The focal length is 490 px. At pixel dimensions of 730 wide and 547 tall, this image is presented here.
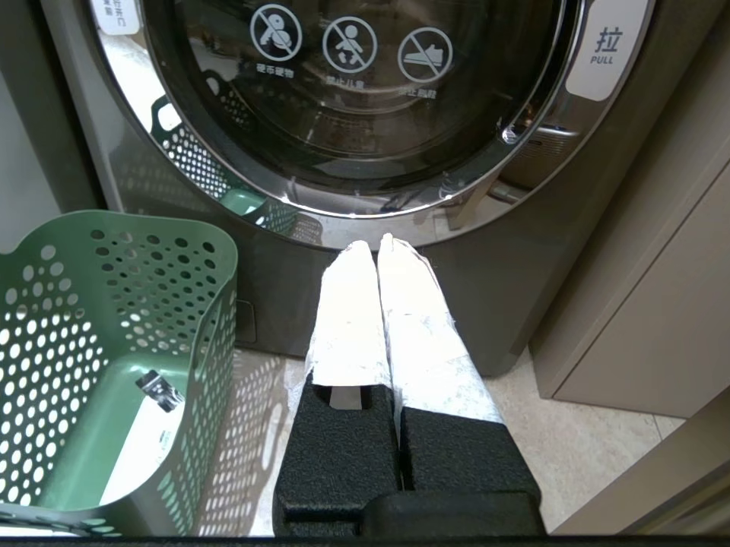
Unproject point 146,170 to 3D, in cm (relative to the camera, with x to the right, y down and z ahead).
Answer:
(-28.5, -13.5, 62.7)

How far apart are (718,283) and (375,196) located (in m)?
0.462

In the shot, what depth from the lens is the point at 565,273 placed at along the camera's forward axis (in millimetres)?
721

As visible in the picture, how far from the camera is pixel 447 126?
1.791 feet

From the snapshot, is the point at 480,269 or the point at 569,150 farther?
the point at 480,269

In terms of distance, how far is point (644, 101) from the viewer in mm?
522

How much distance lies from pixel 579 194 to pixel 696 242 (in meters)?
0.158

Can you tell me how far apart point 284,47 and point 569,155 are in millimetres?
322

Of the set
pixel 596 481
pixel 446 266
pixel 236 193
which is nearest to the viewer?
pixel 236 193

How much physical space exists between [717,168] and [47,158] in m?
0.827

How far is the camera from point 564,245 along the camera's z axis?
0.667 meters

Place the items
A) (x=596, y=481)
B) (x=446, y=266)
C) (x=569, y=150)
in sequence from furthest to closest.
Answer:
(x=596, y=481), (x=446, y=266), (x=569, y=150)

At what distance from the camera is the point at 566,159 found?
54.8 cm

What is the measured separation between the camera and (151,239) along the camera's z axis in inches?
26.75

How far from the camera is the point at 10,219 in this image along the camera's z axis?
28.49 inches

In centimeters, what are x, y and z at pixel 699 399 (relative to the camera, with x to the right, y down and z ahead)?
(56.5, 21.4, 86.2)

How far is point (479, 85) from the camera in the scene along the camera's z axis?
0.513 metres

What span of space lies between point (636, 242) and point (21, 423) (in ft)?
2.731

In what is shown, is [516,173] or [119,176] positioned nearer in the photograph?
[516,173]

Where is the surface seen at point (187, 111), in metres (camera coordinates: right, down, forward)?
(-0.199, -0.182, 0.543)

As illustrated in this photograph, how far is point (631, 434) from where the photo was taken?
881 millimetres

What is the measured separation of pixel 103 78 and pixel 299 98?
0.224m
